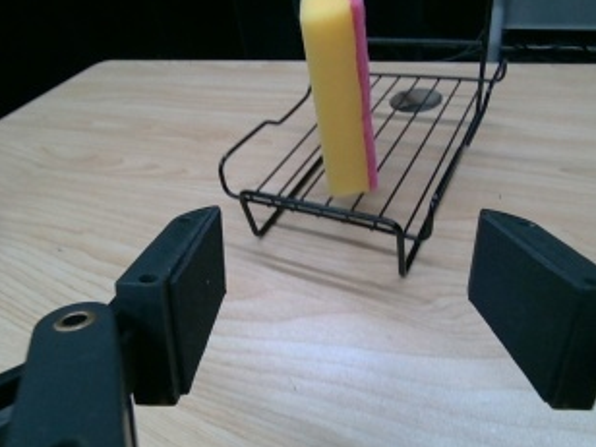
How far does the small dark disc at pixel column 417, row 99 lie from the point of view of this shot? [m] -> 0.402 m.
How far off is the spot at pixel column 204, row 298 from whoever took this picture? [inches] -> 3.3 in.
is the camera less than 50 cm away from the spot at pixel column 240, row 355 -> Yes.
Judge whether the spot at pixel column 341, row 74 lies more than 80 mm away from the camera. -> Yes.
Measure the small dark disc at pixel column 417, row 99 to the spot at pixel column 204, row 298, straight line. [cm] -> 37.1 cm.
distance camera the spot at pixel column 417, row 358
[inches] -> 8.3 in.
